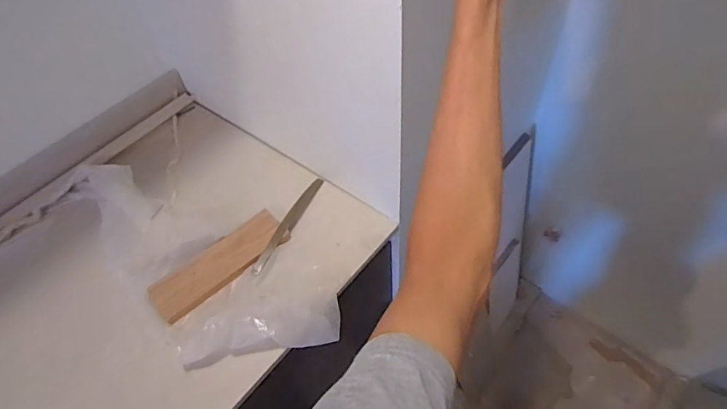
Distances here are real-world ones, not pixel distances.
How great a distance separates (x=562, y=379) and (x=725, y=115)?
0.985 metres

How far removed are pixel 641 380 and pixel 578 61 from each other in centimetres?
110.2

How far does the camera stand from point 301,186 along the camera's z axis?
87.8cm

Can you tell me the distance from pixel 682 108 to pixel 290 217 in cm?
87.1

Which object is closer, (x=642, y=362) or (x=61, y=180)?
(x=61, y=180)

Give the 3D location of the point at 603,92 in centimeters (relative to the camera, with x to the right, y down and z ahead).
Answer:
(55.6, -25.9, 109.6)

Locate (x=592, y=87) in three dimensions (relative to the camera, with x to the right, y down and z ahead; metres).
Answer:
(0.533, -0.272, 1.099)

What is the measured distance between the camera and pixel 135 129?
1036 millimetres

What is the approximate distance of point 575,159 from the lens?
1270mm

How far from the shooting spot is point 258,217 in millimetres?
828

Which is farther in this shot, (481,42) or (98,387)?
(98,387)

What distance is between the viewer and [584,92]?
1119 millimetres

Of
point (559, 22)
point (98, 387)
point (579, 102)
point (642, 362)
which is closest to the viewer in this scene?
point (98, 387)

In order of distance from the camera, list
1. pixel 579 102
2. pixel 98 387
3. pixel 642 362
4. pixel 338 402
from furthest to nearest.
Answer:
pixel 642 362, pixel 579 102, pixel 98 387, pixel 338 402

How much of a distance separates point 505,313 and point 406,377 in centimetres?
143.8

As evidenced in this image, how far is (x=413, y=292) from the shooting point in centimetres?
36.6

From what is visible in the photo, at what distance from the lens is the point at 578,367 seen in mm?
1597

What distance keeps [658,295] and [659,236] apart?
24.9cm

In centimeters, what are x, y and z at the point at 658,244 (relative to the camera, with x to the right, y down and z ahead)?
(84.4, 11.4, 135.5)

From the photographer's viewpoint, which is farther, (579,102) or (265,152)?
(579,102)

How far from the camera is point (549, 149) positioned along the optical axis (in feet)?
4.203

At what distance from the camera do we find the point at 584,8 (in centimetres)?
98.8

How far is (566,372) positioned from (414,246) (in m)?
1.472
